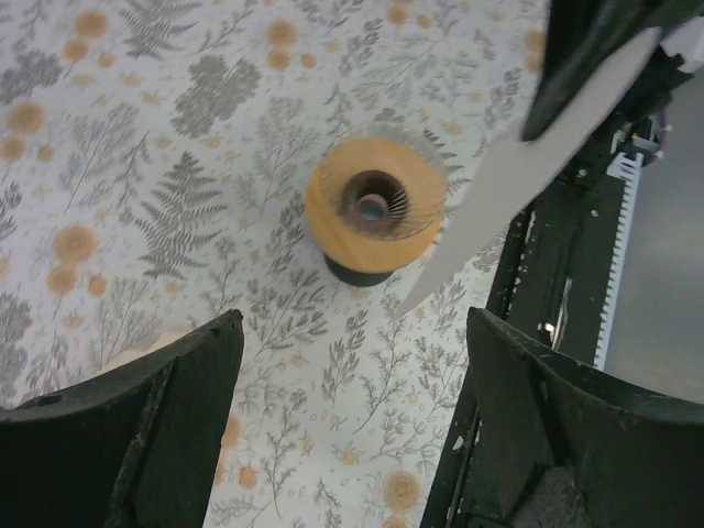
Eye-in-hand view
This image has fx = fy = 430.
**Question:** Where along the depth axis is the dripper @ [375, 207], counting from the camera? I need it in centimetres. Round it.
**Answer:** 38

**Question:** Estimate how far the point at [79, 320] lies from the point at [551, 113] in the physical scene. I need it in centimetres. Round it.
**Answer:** 50

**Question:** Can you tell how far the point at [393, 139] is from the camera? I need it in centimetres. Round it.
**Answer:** 38

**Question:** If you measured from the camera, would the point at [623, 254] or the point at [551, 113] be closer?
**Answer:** point at [551, 113]

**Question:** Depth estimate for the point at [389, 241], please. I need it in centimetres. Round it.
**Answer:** 36

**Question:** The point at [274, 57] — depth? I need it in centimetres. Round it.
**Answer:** 56

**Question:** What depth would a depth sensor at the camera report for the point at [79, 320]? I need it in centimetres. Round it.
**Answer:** 46

